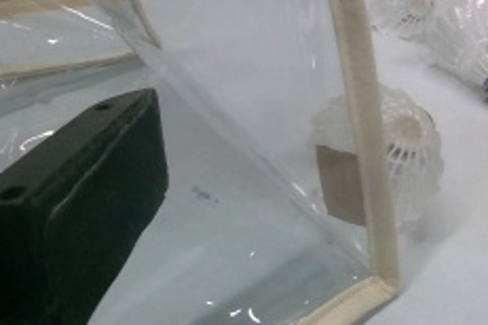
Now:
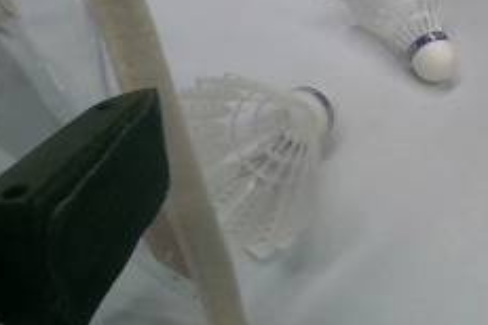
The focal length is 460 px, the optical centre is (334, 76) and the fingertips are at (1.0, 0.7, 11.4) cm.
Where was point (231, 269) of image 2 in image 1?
[393, 220]
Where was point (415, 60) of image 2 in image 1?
out of view
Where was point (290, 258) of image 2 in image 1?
[414, 232]
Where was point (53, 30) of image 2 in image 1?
[195, 62]
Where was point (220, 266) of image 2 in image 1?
[388, 216]
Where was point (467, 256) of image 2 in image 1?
out of view
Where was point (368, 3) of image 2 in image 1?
[448, 43]
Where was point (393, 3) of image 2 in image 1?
[470, 43]
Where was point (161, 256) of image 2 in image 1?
[335, 208]
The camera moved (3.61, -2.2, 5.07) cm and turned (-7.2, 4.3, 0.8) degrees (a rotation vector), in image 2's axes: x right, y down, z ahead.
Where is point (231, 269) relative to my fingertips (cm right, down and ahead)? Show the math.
In image 1: (393, 220)
Lens distortion: small
Corrected for the turn = (393, 220) rotated by (7.2, -4.3, -0.8) degrees = (358, 157)
Shift in x = 358 - 231 = 127 px
Pixels from centre = 358 - 334 = 24 px
Depth = (focal length · move right - pixels from centre · move ahead) / shift = (460 · 3.61 - 24 · 5.07) / 127 = (1660.6 - 121.68) / 127 = 1538.92 / 127 = 12.1 cm
Right of the camera = (x - centre x) · depth / focal length = (231 - 334) · 12.1 / 460 = -2.7 cm
Down from the camera = (y - centre y) · depth / focal length = (269 - 76) · 12.1 / 460 = 5.1 cm
Offset = (right, down, depth) - fingertips = (-2.7, 5.1, 12.1) - (1.0, 0.7, 11.4) = (-3.7, 4.4, 0.7) cm
Between the fingers? no
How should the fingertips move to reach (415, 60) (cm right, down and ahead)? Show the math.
In image 1: out of view, so can't triangulate
Depth ≈ 26.0 cm
Right of the camera = (x - centre x) · depth / focal length = (415 - 334) · 26.0 / 460 = 4.6 cm
Down from the camera = (y - centre y) · depth / focal length = (60 - 76) · 26.0 / 460 = -0.9 cm
Offset = (right, down, depth) - fingertips = (4.6, -0.9, 26.0) - (1.0, 0.7, 11.4) = (3.6, -1.6, 14.6) cm
Between the fingers? no
